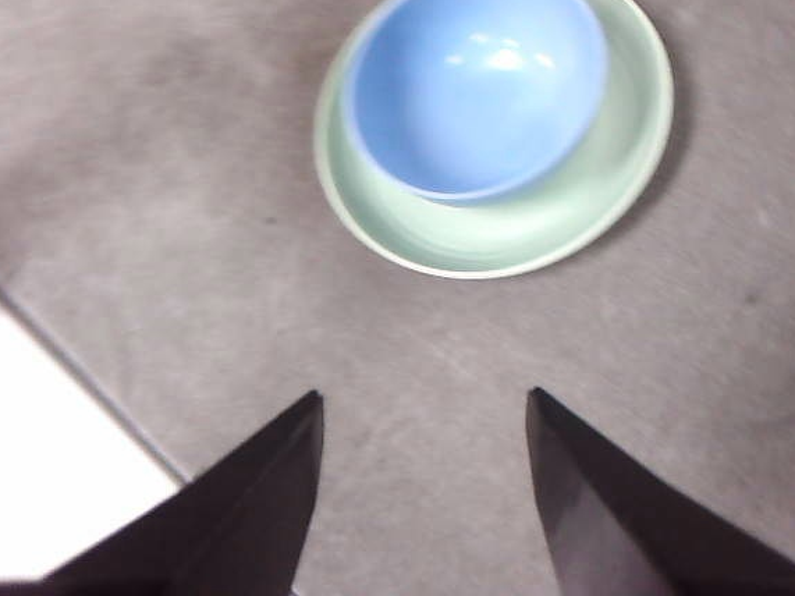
- Measuring sideways from the green plate at 517,234, which edge of the frame, right or left, could a ruler reach in the shortest distance?
Options: left | right
- right
- Would nudging the camera rightward bring the green plate at 517,234 closer to the middle of the view?
Options: no | yes
- yes
